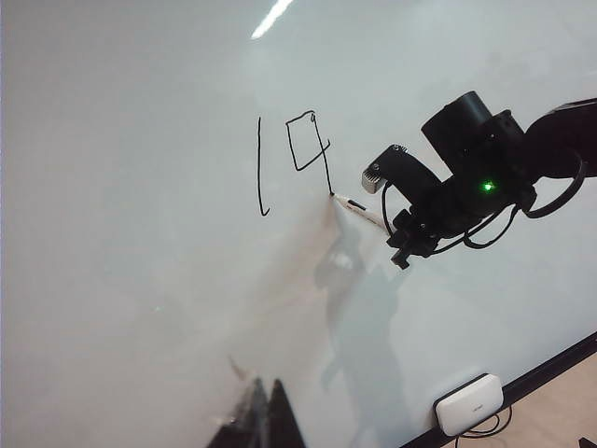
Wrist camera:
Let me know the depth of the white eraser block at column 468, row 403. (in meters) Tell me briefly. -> Roughly 0.706 m from the viewpoint.
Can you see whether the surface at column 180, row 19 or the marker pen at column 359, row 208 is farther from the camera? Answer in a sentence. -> I think the marker pen at column 359, row 208.
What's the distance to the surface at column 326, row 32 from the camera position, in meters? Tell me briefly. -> Maybe 0.578 m.
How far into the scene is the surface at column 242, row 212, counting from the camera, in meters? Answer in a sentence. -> The surface at column 242, row 212 sits about 0.568 m away.
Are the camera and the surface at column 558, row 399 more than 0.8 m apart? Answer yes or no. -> Yes.
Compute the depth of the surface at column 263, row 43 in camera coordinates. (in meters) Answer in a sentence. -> The camera is 0.551 m from the surface at column 263, row 43.
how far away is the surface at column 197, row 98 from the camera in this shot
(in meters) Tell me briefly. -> 0.531 m or so.
